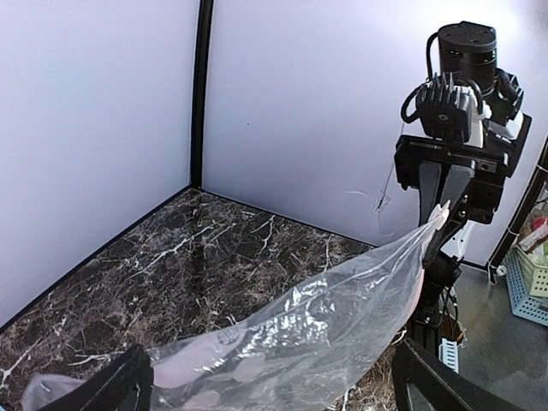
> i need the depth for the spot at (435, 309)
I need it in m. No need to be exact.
0.57 m
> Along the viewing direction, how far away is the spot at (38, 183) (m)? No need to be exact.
0.45 m
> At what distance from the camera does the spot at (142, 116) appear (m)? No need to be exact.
0.68 m
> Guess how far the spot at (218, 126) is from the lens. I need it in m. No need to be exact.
0.89 m
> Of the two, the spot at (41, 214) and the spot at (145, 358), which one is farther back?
the spot at (41, 214)
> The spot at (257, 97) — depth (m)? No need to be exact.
0.80 m
